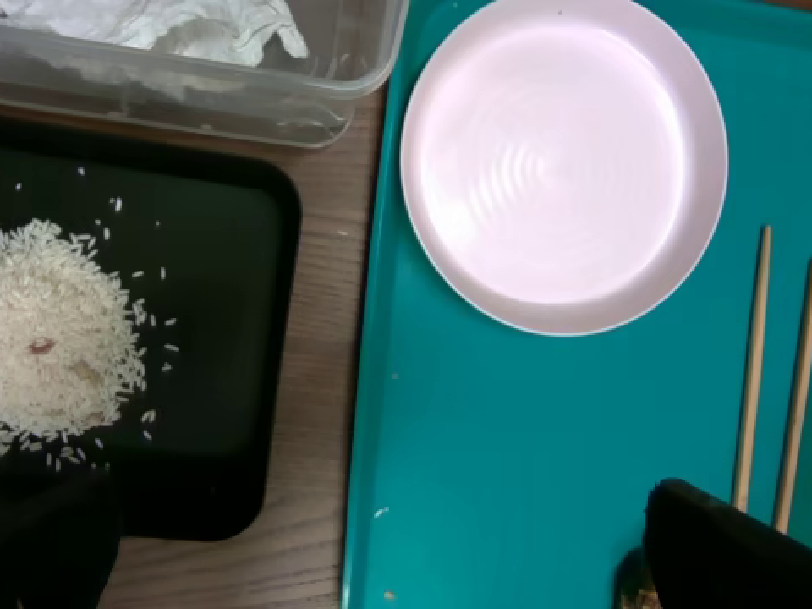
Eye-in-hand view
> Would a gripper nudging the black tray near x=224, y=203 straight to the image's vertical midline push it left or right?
Right
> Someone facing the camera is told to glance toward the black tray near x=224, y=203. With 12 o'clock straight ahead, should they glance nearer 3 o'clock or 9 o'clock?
3 o'clock
